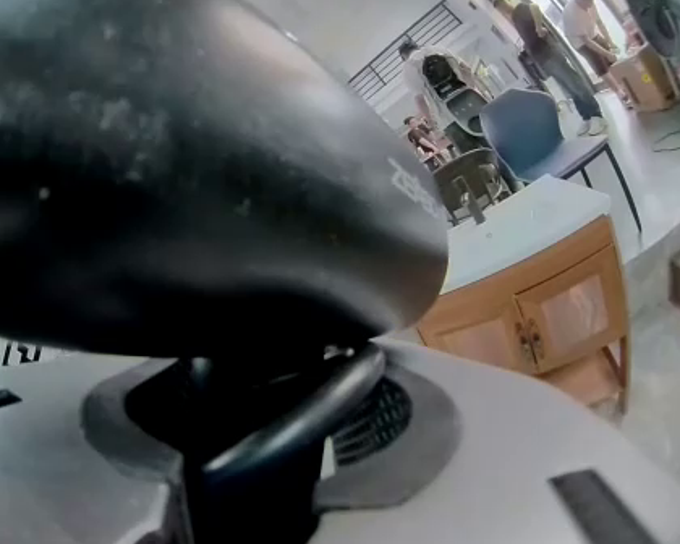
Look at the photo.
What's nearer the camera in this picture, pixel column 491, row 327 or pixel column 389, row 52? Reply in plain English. Pixel column 491, row 327 sits closer.
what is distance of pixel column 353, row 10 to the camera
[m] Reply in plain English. Approximately 3.88 m.
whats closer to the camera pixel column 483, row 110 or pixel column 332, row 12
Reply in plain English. Pixel column 483, row 110 is closer to the camera.
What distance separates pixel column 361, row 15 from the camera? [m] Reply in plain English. I'd estimate 3.96 m.
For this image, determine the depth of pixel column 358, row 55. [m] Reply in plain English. 4.76 m.
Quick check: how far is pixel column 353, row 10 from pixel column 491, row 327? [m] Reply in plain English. It's about 6.95 m.
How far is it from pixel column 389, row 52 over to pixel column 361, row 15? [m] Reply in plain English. Around 1.14 m.
